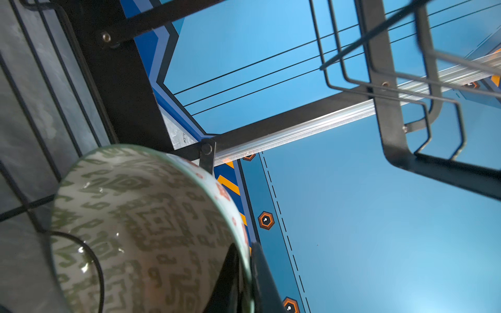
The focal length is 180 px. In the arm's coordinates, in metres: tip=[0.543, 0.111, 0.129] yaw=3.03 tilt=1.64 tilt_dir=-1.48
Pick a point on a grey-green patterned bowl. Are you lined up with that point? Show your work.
Grey-green patterned bowl: pixel (154, 214)
Going straight down, the gripper lands at: (81, 304)
Gap right in the picture ≈ -0.024 m (measured in the arm's xy plane; from this camera angle, the point appears right of the landing spot)
Gap up in the picture ≈ 0.032 m
Picture right, in the arm's axes = (cos(yaw), sin(yaw)) = (cos(3.03), sin(3.03)) = (-0.994, 0.111)
Picture up, in the arm's axes = (-sin(yaw), cos(yaw)) = (-0.111, -0.994)
Move = gap right · picture right + gap up · picture up = -0.024 · (-0.994, 0.111) + 0.032 · (-0.111, -0.994) = (0.020, -0.034) m
New position = tip + move = (0.543, 0.111) + (0.020, -0.034) = (0.563, 0.077) m
Distance to move = √(0.020² + (-0.034)²) = 0.039 m
Lined up (within 0.02 m)? 0.039 ≥ 0.02, so no
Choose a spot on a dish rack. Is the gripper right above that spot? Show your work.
Dish rack: pixel (100, 31)
Going straight down, the gripper lands at: (81, 304)
Gap right in the picture ≈ -0.151 m (measured in the arm's xy plane; from this camera angle, the point appears right of the landing spot)
Gap up in the picture ≈ 0.067 m
Picture right, in the arm's axes = (cos(yaw), sin(yaw)) = (cos(3.03), sin(3.03)) = (-0.994, 0.111)
Picture up, in the arm's axes = (-sin(yaw), cos(yaw)) = (-0.111, -0.994)
Move = gap right · picture right + gap up · picture up = -0.151 · (-0.994, 0.111) + 0.067 · (-0.111, -0.994) = (0.143, -0.083) m
New position = tip + move = (0.543, 0.111) + (0.143, -0.083) = (0.686, 0.028) m
Distance to move = √(0.143² + (-0.083)²) = 0.165 m
Lined up (within 0.02 m)? 0.165 ≥ 0.02, so no
